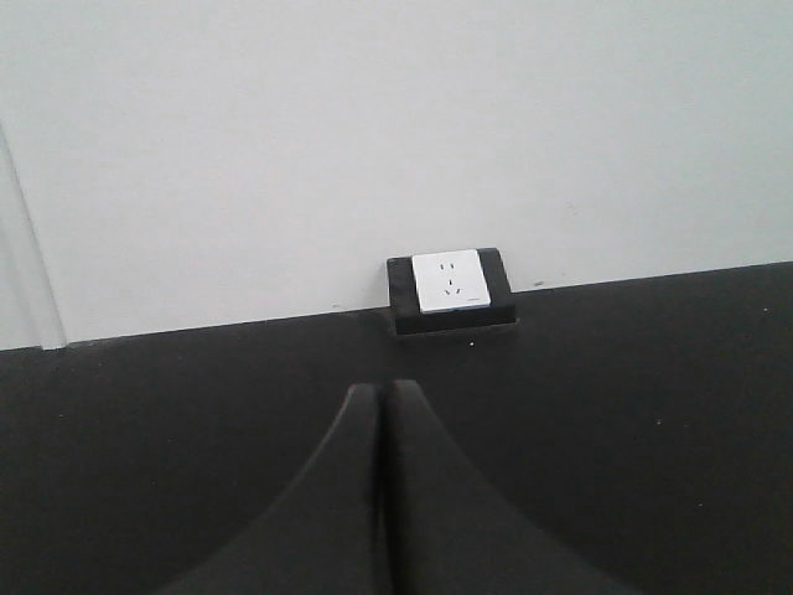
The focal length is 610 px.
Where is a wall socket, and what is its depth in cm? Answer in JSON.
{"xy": [450, 278], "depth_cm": 76.2}
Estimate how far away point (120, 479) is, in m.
0.53
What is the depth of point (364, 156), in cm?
74.5
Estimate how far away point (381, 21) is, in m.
0.69
